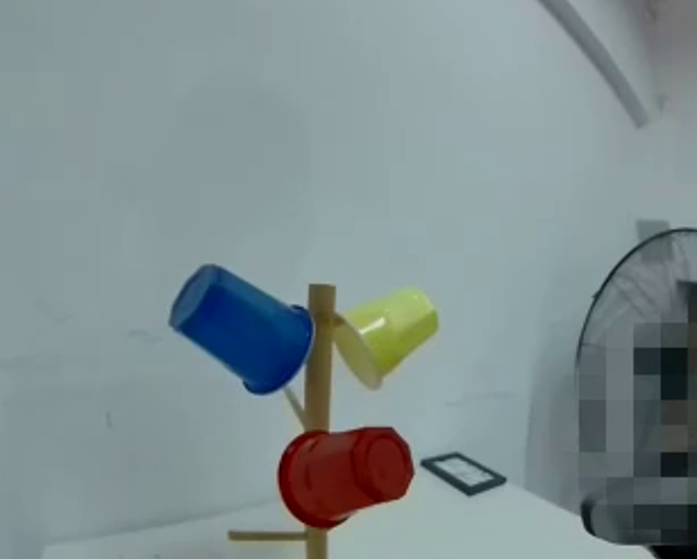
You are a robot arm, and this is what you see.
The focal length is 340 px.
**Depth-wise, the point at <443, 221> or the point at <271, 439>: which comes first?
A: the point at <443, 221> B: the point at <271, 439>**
B

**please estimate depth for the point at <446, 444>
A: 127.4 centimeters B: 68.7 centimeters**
B

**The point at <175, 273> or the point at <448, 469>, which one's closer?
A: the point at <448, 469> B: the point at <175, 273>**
B

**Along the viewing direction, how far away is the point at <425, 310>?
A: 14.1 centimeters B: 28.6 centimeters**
B

